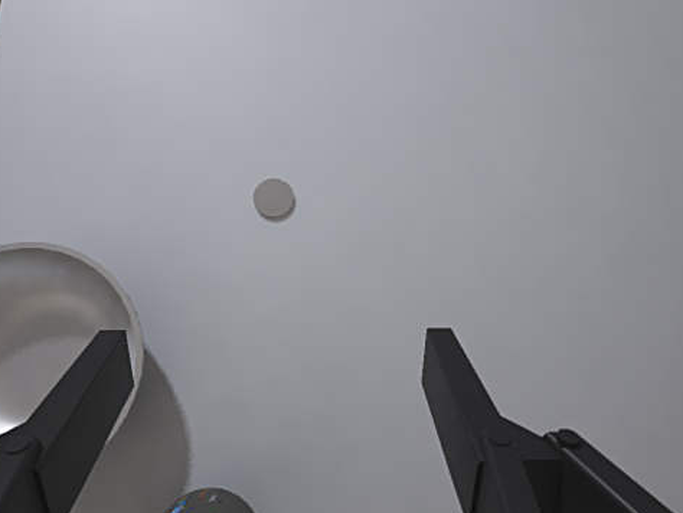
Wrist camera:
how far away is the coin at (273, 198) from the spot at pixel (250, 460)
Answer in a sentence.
The distance of the spot at pixel (250, 460) from the coin at (273, 198) is about 14.0 cm.

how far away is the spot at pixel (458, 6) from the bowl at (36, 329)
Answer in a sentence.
The distance of the bowl at (36, 329) from the spot at pixel (458, 6) is about 30.6 cm.

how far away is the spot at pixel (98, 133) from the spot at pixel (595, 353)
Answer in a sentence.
The distance of the spot at pixel (595, 353) from the spot at pixel (98, 133) is about 30.4 cm.

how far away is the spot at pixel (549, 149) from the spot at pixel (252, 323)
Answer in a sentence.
The distance of the spot at pixel (252, 323) from the spot at pixel (549, 149) is about 19.9 cm.

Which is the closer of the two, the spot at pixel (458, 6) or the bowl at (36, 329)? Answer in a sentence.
Comparing the spot at pixel (458, 6) and the bowl at (36, 329), the smaller distance from the camera belongs to the bowl at (36, 329).

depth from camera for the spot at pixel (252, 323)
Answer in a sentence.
The spot at pixel (252, 323) is at a depth of 28.1 cm.

